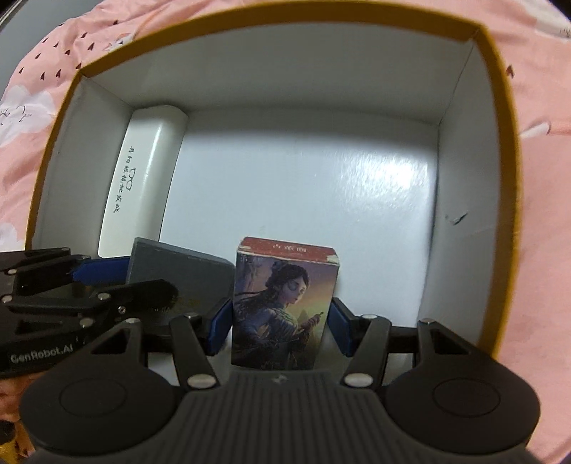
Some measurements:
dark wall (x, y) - Can't see any dark wall.
